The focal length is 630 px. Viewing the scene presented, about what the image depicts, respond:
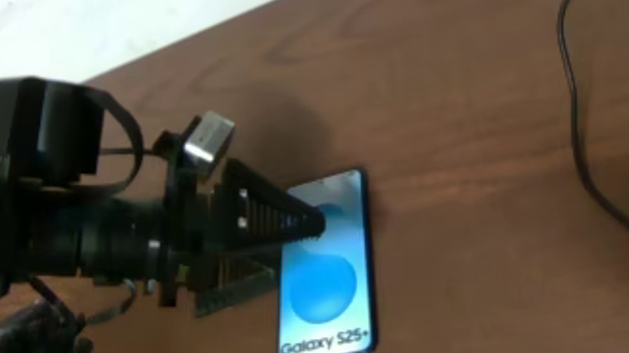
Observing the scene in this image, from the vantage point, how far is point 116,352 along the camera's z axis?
1.907 ft

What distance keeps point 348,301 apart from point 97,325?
0.277 metres

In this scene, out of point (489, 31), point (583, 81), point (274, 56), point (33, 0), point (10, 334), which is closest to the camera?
point (10, 334)

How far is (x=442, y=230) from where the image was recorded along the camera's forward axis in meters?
0.464

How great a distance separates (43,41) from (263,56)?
12.55 inches

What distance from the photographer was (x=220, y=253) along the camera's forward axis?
39.6cm

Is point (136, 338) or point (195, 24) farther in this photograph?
point (195, 24)

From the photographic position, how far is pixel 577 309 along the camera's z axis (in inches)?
15.01

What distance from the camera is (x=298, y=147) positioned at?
1.958 ft

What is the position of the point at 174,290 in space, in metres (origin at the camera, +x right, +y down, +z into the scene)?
(-0.089, 0.073, 0.419)

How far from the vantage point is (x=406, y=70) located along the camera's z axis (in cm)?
57.3

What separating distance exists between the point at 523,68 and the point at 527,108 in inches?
1.70

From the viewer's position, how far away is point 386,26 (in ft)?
2.035

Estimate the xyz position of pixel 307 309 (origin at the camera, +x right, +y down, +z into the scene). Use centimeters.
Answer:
(-0.4, 9.9, 48.1)

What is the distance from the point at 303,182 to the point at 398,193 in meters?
0.099

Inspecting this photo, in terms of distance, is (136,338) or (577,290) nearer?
(577,290)

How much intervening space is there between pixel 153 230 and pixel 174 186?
0.034 meters

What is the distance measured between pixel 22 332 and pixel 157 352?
1.617ft

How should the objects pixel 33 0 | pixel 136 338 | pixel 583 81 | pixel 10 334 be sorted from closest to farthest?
pixel 10 334
pixel 583 81
pixel 136 338
pixel 33 0

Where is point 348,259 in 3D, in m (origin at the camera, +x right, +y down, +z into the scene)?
(0.027, 0.063, 0.484)

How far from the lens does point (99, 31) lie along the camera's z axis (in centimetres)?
80.4

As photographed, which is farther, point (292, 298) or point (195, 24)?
point (195, 24)

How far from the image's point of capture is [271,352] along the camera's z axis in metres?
0.491
